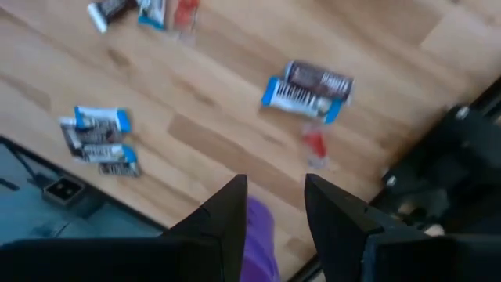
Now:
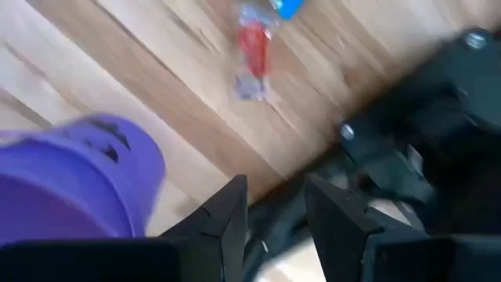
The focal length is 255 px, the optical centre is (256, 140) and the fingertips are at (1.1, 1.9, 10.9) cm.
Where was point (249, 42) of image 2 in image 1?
[311, 141]
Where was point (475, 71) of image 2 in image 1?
[473, 128]
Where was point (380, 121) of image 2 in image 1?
[415, 167]
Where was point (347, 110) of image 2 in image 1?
[390, 163]
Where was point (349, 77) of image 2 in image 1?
[384, 144]
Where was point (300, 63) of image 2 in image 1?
[347, 144]
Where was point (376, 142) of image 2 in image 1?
[414, 181]
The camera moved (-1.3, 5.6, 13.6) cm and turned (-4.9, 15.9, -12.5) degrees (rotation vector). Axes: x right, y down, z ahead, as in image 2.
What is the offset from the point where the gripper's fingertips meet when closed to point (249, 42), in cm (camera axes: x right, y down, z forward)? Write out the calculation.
In image 1: (311, 141)
Lens distortion: small
Without the rotation = (311, 141) rotated by (4.9, -15.9, 12.5) degrees = (241, 123)
Parallax in y = 123 − 42 = 81 px
Pixels from centre = 123 − 140 = -17 px
Depth = (focal length × move down − pixels from centre × move ahead) ÷ parallax = (255 × 5.6 − (-17) × 13.6) ÷ 81 = (1428 − (-231.2)) ÷ 81 = 1659.2 ÷ 81 = 20.5 cm
Right of the camera = (x − centre x) × depth ÷ focal length = (249 − 256) × 20.5 ÷ 255 = -0.6 cm
Down from the camera = (y − centre y) × depth ÷ focal length = (42 − 140) × 20.5 ÷ 255 = -7.9 cm
Offset = (right, down, depth) − fingertips = (-0.6, -7.9, 20.5) − (1.1, 1.9, 10.9) = (-1.7, -9.8, 9.6) cm
Would the fingertips close on that exact spot? no
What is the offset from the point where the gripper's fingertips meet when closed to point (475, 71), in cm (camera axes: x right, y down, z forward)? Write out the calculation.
In image 1: (473, 128)
Lens distortion: small
Without the rotation = (473, 128) rotated by (4.9, -15.9, 12.5) degrees = (373, 143)
Parallax in x = 373 − 475 = -102 px
Pixels from centre = 373 − 256 = 117 px
Depth = (focal length × move right − pixels from centre × move ahead) ÷ parallax = (255 × (-1.3) − 117 × 13.6) ÷ (-102) = (-331.5 − 1591.2) ÷ (-102) = -1922.7 ÷ (-102) = 18.9 cm
Right of the camera ≈ 16.5 cm
Down from the camera ≈ -5.2 cm
Offset = (right, down, depth) − fingertips = (16.5, -5.2, 18.9) − (1.1, 1.9, 10.9) = (15.4, -7.1, 8.0) cm
Would the fingertips close on that exact spot? no
